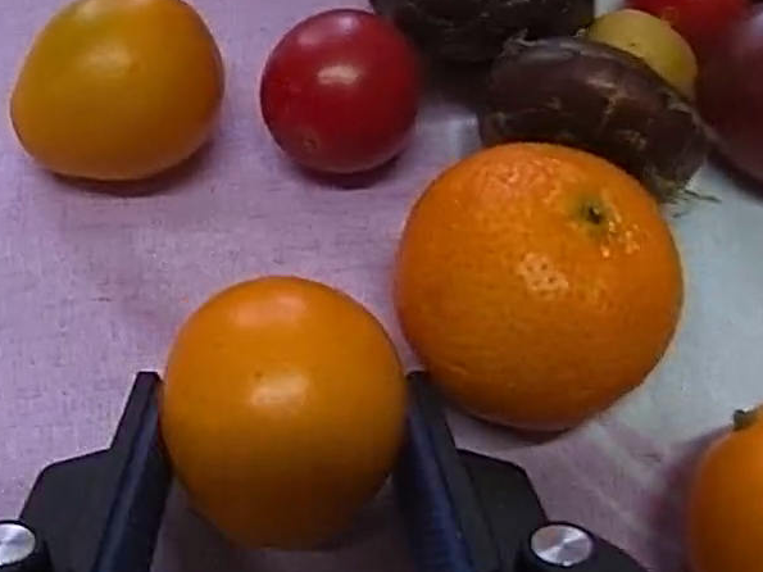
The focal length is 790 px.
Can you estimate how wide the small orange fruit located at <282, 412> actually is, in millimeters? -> Something like 33 millimeters.
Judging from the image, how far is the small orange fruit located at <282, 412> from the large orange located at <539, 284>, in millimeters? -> Around 38 millimeters, point to point.
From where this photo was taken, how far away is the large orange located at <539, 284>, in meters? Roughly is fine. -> About 0.10 meters from the camera.
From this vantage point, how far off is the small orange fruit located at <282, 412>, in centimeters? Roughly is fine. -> Around 10 centimeters.
